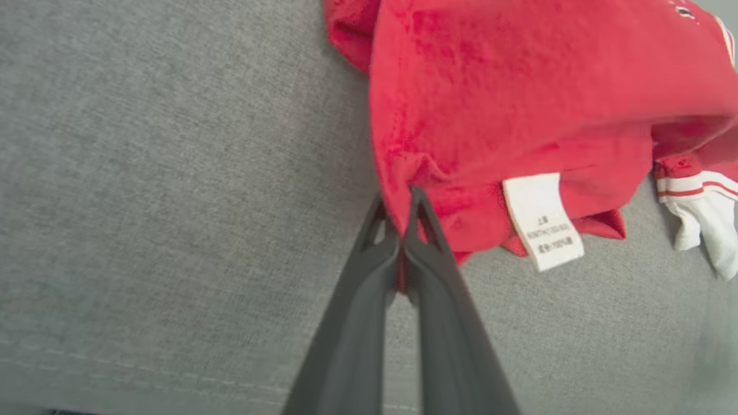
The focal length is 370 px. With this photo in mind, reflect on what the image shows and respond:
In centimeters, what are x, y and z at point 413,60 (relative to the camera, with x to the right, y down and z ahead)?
(1.7, -5.6, 13.5)

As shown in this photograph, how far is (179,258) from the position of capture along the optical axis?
0.12 meters

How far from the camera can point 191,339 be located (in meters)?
0.12

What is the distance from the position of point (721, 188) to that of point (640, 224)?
7.5cm

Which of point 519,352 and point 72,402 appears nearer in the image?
point 72,402

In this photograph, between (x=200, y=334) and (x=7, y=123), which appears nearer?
(x=7, y=123)

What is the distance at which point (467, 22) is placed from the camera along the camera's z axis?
13.4 cm

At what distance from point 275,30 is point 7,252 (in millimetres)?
99

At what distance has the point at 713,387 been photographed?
0.945 feet

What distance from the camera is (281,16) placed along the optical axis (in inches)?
4.93

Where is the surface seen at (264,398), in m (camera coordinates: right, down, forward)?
(-0.035, 0.065, 0.131)

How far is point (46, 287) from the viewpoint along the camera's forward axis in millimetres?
102

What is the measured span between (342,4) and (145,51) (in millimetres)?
64

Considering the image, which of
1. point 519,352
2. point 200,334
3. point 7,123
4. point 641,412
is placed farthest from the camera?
point 641,412

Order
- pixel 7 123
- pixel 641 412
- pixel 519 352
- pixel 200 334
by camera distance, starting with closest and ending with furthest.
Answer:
1. pixel 7 123
2. pixel 200 334
3. pixel 519 352
4. pixel 641 412

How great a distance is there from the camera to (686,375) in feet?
0.86

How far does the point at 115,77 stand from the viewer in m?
0.10

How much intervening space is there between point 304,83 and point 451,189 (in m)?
0.07

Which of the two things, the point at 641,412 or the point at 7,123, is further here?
the point at 641,412

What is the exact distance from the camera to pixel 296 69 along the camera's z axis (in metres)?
0.13

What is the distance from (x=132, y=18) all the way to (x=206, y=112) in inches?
1.32

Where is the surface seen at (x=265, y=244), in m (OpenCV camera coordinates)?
(-0.034, 0.012, 0.125)
